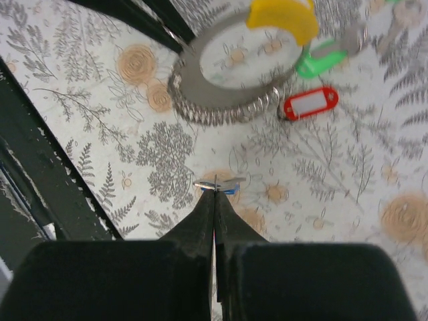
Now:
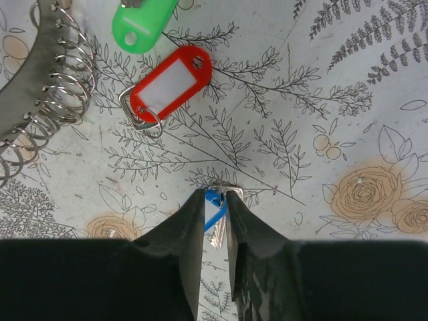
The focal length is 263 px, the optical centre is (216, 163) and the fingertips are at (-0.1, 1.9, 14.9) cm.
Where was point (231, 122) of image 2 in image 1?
[336, 136]
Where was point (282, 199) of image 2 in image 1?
[350, 202]
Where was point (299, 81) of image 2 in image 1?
[383, 127]
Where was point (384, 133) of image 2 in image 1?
[426, 177]
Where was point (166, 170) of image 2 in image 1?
[283, 153]
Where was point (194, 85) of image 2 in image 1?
[324, 107]
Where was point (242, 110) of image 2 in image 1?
[345, 131]
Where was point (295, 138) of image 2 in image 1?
[371, 160]
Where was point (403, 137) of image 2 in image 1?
out of view
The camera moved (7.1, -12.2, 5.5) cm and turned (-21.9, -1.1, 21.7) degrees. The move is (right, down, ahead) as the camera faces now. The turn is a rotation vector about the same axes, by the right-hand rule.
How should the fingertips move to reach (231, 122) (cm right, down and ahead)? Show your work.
In image 1: (336, 136)
Lens distortion: small
Corrected for the turn = (336, 136) rotated by (21.9, 1.1, -21.7) degrees = (319, -28)
Parallax in y = -28 − 122 = -150 px
Pixels from centre = -28 − 163 = -191 px
Depth = (focal length × move down − pixels from centre × move ahead) / parallax = (263 × (-12.2) − (-191) × 5.5) / (-150) = (-3208.6 − (-1050.5)) / (-150) = -2158.1 / (-150) = 14.4 cm
Right of the camera = (x − centre x) × depth / focal length = (231 − 216) × 14.4 / 263 = 0.8 cm
Down from the camera = (y − centre y) × depth / focal length = (122 − 163) × 14.4 / 263 = -2.2 cm
From the fingertips = (right, down, depth) − fingertips = (0.8, -2.2, 14.4) − (-0.1, 1.9, 14.9) = (0.9, -4.1, -0.5) cm
Between the fingers? no
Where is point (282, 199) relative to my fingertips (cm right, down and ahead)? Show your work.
In image 1: (350, 202)
Lens distortion: small
Corrected for the turn = (350, 202) rotated by (21.9, 1.1, -21.7) degrees = (349, 44)
Parallax in y = 44 − 199 = -155 px
Pixels from centre = 44 − 163 = -119 px
Depth = (focal length × move down − pixels from centre × move ahead) / parallax = (263 × (-12.2) − (-119) × 5.5) / (-155) = (-3208.6 − (-654.5)) / (-155) = -2554.1 / (-155) = 16.5 cm
Right of the camera = (x − centre x) × depth / focal length = (282 − 216) × 16.5 / 263 = 4.1 cm
Down from the camera = (y − centre y) × depth / focal length = (199 − 163) × 16.5 / 263 = 2.3 cm
From the fingertips = (right, down, depth) − fingertips = (4.1, 2.3, 16.5) − (-0.1, 1.9, 14.9) = (4.2, 0.4, 1.6) cm
Between the fingers? maybe
